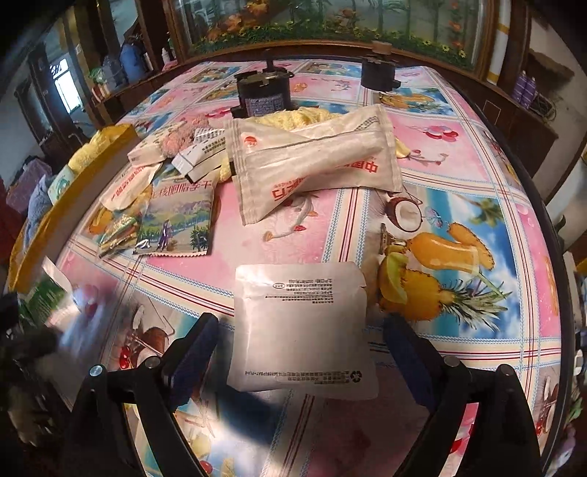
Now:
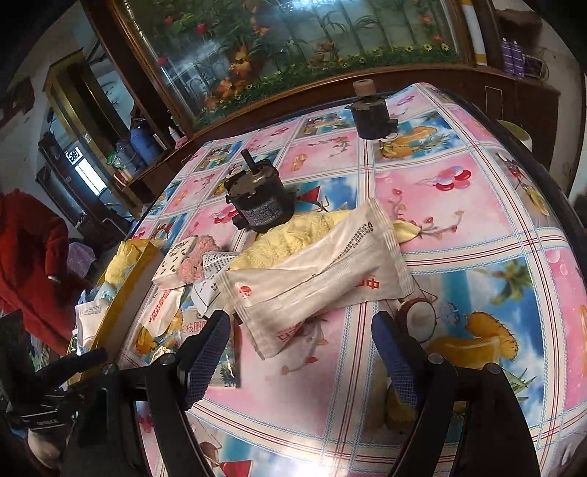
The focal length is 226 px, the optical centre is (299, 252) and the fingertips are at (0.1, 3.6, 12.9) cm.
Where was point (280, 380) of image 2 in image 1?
[261, 246]
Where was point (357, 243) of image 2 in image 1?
[366, 127]
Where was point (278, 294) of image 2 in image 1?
[287, 145]
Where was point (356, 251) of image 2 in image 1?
[365, 131]
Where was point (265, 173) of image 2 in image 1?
[278, 74]
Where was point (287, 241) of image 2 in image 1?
[294, 120]
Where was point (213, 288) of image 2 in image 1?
[204, 151]
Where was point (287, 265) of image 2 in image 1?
[294, 132]
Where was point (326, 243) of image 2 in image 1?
[335, 123]
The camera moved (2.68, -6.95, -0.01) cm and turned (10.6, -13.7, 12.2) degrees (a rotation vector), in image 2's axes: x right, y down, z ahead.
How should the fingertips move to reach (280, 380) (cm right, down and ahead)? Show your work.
Same point in image 1: (261, 246)
Lens distortion: too large to triangulate
Depth ≈ 14.7 cm
Right of the camera ≈ -1.4 cm
Down from the camera ≈ 9.4 cm
From the fingertips = (right, down, depth) - fingertips = (-1.4, 9.4, 14.7) - (0.1, 3.6, 12.9) = (-1.5, 5.8, 1.8) cm
Between the fingers? no
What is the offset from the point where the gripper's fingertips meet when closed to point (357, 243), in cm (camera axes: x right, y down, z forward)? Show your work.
Same point in image 1: (366, 127)
Lens distortion: too large to triangulate
Depth ≈ 14.0 cm
Right of the camera = (x - centre x) · depth / focal length = (357 - 299) · 14.0 / 226 = 3.6 cm
Down from the camera = (y - centre y) · depth / focal length = (243 - 252) · 14.0 / 226 = -0.6 cm
From the fingertips = (right, down, depth) - fingertips = (3.6, -0.6, 14.0) - (0.1, 3.6, 12.9) = (3.5, -4.2, 1.1) cm
Between the fingers? no
